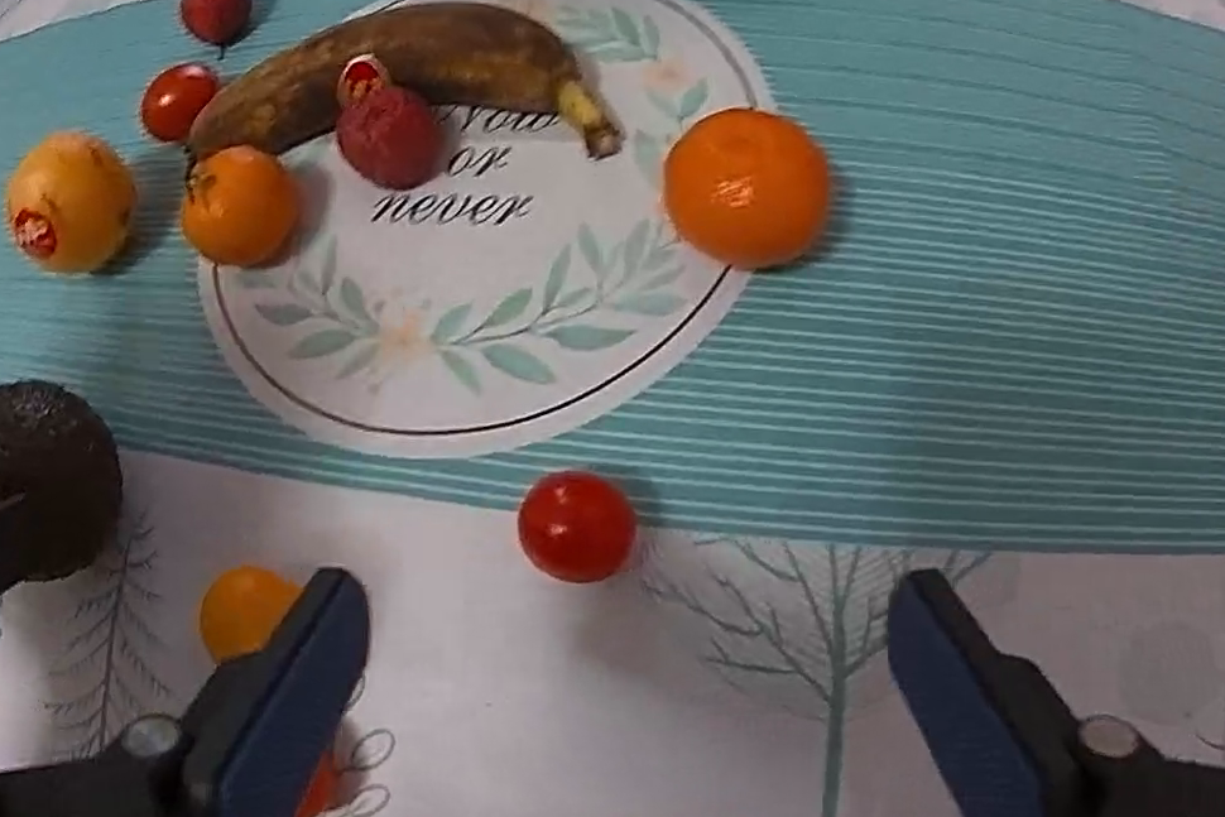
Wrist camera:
(1) If y counts upward from the bottom of the image, does min(y of the brown banana, y of the small orange fruit at [241, 608]) equal the y of the brown banana?
Solution: No
(2) Coming at the small orange fruit at [241, 608] from the side opposite the red tomato at [580, 523]: is that the right or left in the camera image?
Solution: Left
(3) If the image were cropped to keep only x >= width / 2, would the brown banana be cut out?
Solution: Yes
(4) Reading this photo left to right like a line of text, which comes first, the small orange fruit at [241, 608] or the red tomato at [580, 523]?
Solution: The small orange fruit
